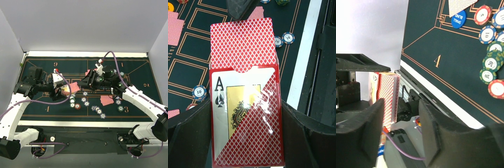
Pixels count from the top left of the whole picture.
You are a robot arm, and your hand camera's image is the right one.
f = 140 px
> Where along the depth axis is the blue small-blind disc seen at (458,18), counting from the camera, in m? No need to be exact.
Roughly 0.37 meters.
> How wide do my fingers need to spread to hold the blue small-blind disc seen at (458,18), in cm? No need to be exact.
Roughly 4 centimeters.
